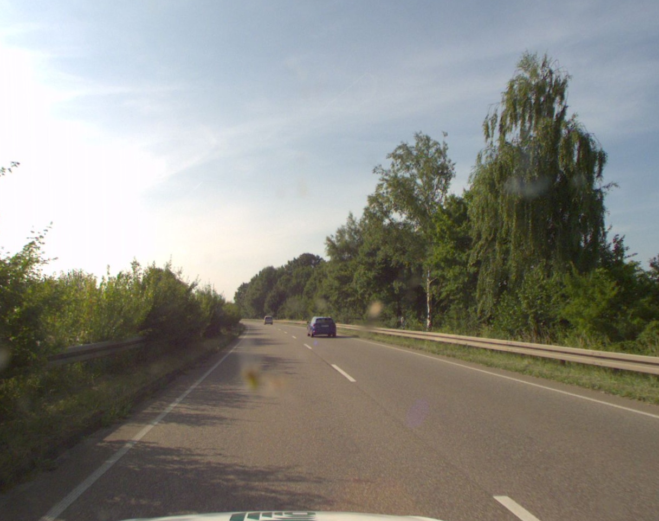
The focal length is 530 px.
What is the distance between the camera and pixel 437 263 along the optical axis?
2878 centimetres

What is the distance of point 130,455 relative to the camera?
5.44 m

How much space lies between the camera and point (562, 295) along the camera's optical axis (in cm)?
2080

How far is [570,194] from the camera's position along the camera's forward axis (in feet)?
74.4

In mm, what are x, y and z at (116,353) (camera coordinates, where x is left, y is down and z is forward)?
(4999, 2129, 11576)

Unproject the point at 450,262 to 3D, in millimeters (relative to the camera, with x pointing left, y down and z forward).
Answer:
(-5717, 216, 26797)

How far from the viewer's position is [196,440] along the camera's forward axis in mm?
6218

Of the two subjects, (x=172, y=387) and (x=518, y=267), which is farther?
(x=518, y=267)

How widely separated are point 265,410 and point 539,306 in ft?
51.8

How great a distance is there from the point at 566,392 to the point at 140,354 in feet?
33.7

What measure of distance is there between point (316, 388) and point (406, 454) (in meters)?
5.28

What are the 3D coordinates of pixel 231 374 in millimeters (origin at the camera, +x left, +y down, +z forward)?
(2692, 3019, 13638)

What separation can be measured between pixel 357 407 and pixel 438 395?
6.98ft

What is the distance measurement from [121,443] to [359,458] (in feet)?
9.55

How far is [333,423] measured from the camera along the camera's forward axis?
23.8 ft

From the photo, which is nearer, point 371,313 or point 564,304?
point 564,304

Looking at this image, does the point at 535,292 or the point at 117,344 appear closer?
the point at 117,344

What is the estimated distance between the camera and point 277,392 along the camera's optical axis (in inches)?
404

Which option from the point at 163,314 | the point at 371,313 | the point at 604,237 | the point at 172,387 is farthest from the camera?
the point at 371,313

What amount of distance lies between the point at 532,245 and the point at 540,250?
0.91 m

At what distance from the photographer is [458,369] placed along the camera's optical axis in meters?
14.5

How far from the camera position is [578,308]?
707 inches

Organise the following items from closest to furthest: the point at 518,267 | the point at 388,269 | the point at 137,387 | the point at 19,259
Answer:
the point at 19,259, the point at 137,387, the point at 518,267, the point at 388,269
